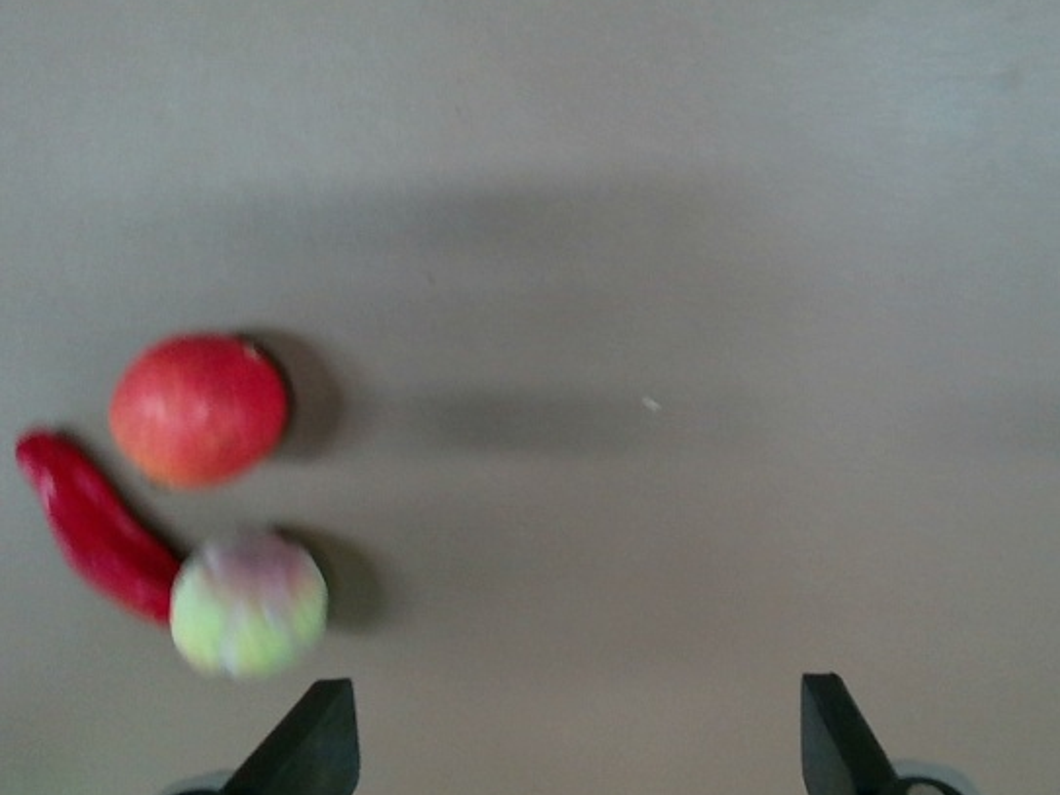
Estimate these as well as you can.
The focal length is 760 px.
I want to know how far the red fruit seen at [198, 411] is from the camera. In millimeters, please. 353 millimeters.
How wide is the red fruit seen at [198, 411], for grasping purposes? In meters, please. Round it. 0.08 meters.
